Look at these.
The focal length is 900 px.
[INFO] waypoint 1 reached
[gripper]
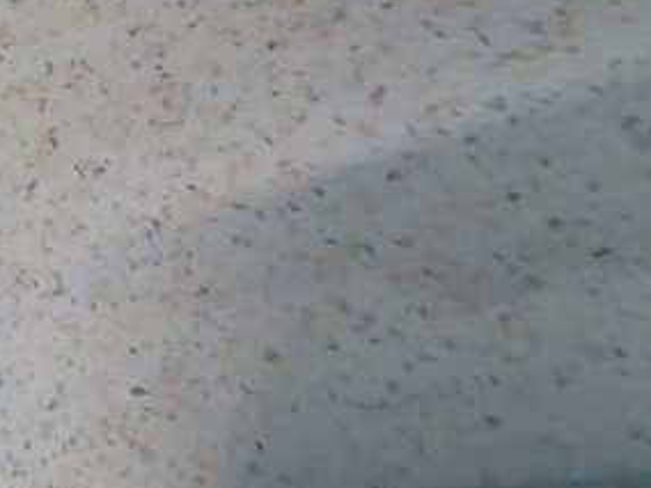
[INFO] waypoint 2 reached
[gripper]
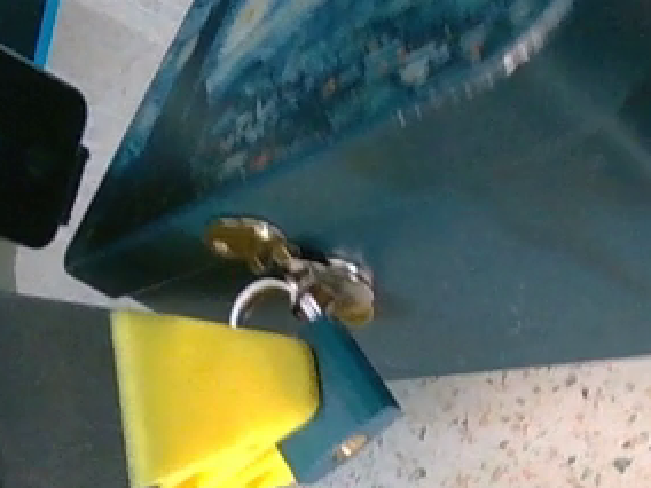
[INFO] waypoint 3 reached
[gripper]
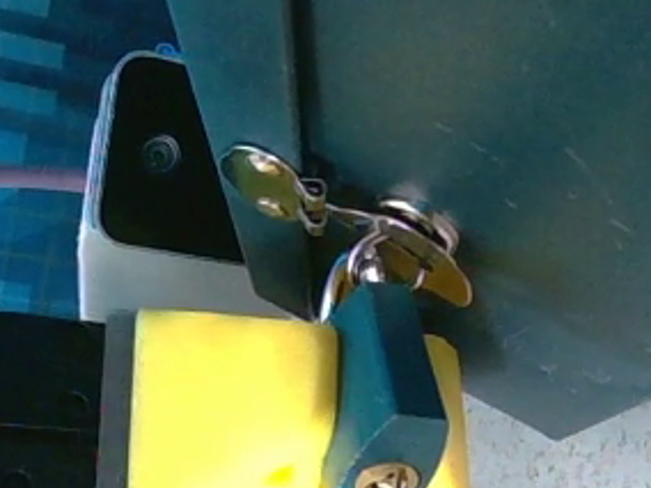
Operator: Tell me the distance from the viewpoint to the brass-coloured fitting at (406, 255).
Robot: 4.6 inches
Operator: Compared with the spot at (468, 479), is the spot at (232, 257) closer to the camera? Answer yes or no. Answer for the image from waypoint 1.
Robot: No
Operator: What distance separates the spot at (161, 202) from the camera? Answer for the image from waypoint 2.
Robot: 7.6 inches
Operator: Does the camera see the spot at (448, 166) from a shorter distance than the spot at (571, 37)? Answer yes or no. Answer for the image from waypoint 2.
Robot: No
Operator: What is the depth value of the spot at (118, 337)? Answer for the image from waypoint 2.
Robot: 6.6 inches
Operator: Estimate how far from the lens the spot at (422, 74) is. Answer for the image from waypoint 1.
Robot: 7.5 inches
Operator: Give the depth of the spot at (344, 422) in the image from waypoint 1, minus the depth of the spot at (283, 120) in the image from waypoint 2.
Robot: 1.1 inches
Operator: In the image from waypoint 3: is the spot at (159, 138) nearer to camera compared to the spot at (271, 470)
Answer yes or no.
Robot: No
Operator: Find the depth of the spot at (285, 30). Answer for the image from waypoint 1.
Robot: 8.3 inches
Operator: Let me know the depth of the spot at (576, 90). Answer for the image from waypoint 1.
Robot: 6.9 inches
